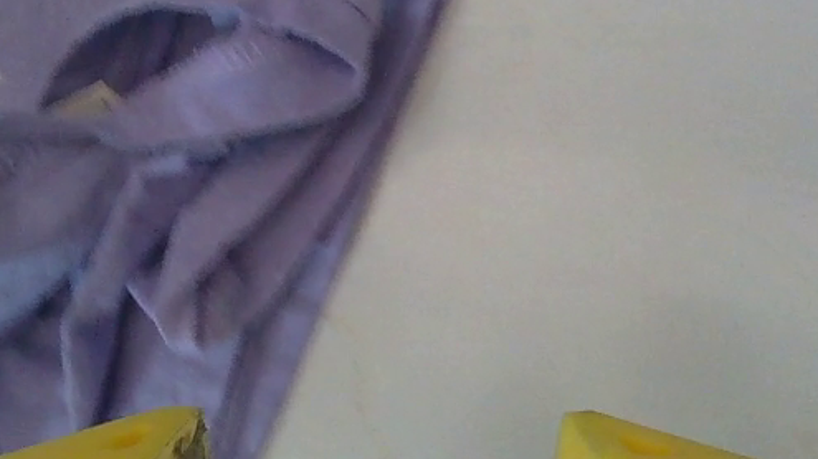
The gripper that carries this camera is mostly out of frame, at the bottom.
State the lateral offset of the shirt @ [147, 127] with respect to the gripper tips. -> Left 6.4 centimeters.
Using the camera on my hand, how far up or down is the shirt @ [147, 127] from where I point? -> Up 1.2 centimeters.
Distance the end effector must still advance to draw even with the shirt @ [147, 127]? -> 9.9 centimeters.
